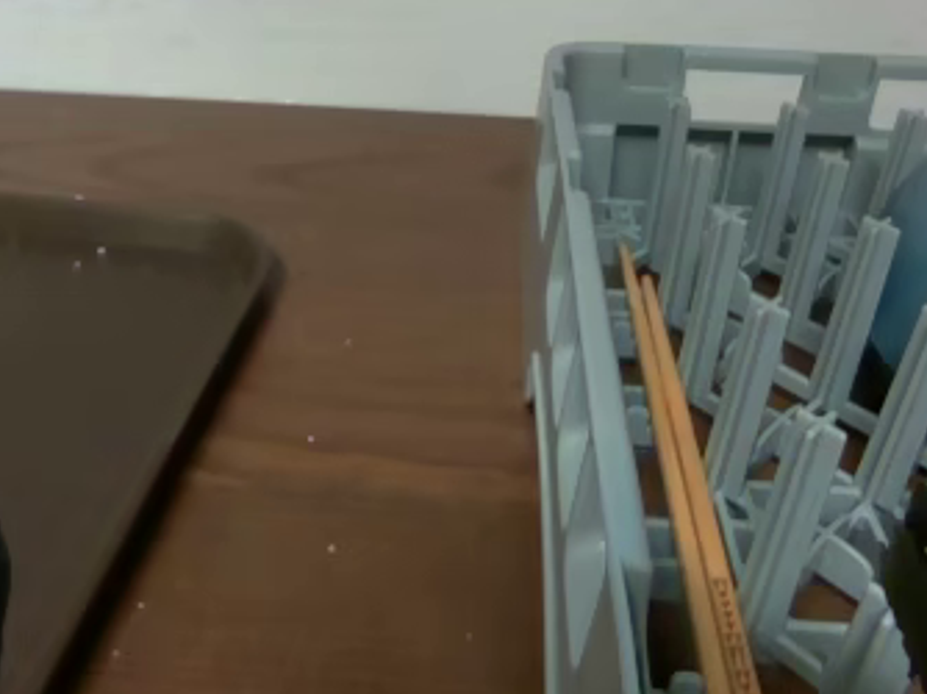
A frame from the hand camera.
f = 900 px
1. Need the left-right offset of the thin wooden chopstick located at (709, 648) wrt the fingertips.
76 mm right
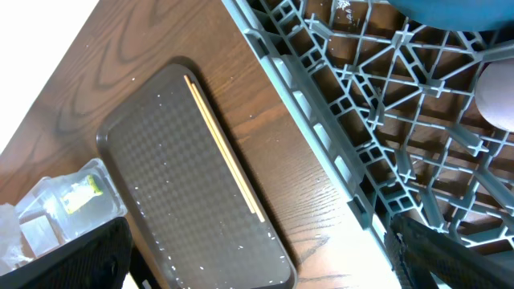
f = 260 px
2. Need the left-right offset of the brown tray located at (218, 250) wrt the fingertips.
66 mm left
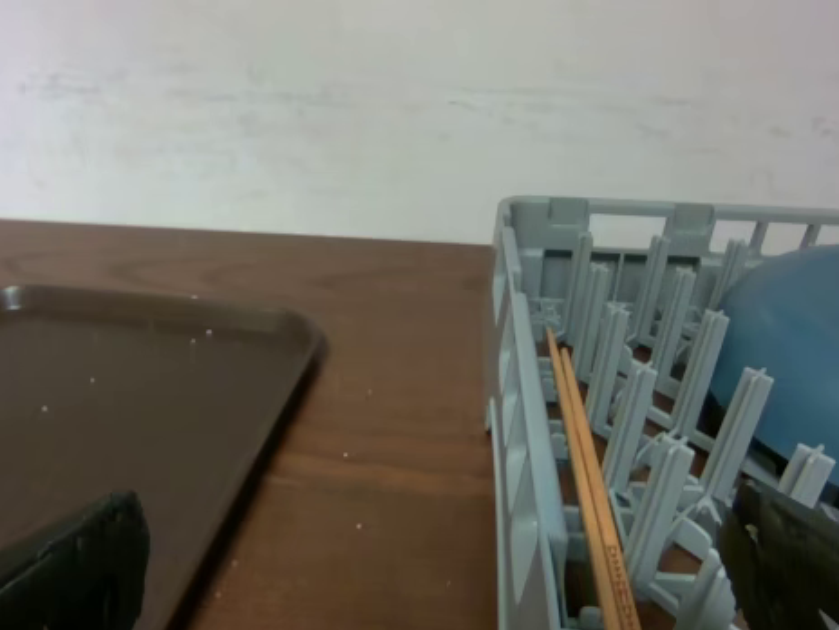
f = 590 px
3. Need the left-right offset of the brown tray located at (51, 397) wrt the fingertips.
246 mm left
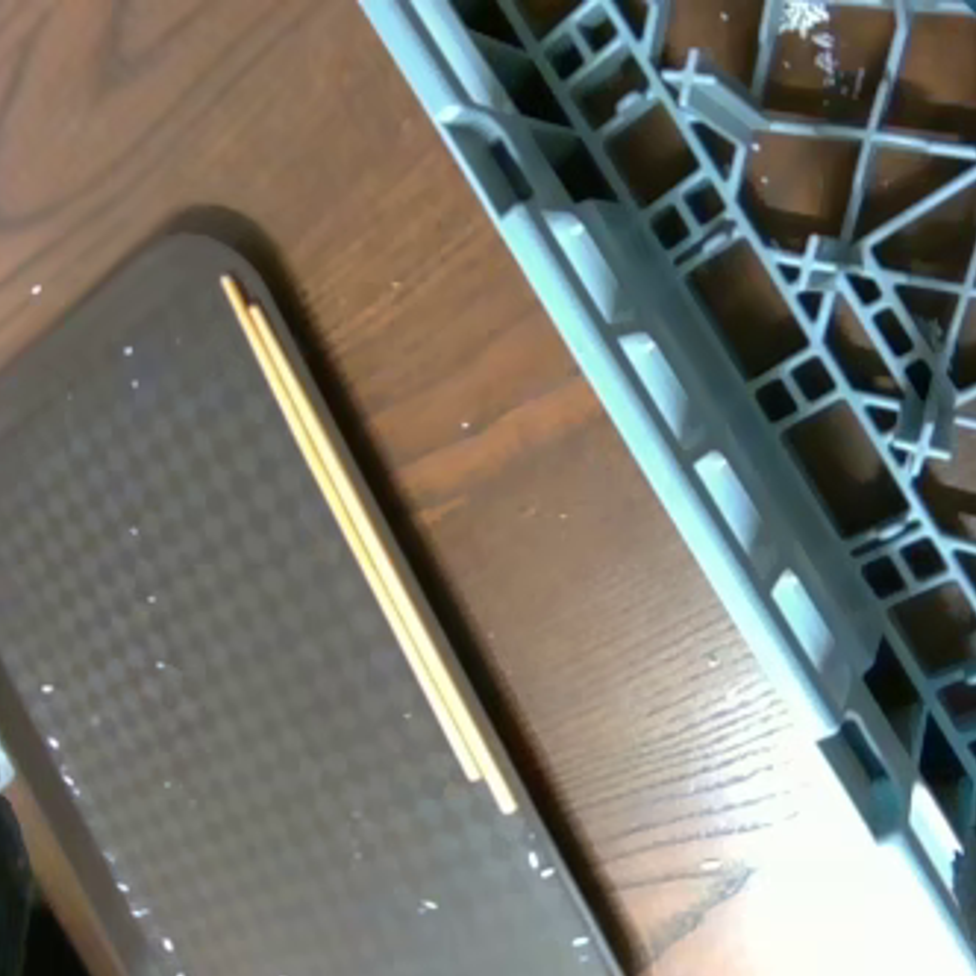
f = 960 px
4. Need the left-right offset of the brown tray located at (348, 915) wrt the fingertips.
66 mm left
